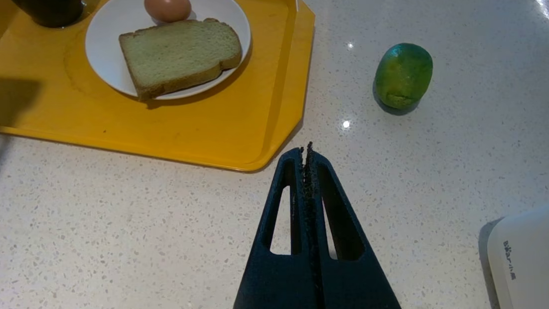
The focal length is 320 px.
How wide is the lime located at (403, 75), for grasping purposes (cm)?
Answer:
5.7
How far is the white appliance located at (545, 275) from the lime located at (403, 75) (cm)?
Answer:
21.5
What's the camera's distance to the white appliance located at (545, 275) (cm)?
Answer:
23.7
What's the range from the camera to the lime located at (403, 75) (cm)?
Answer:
33.3
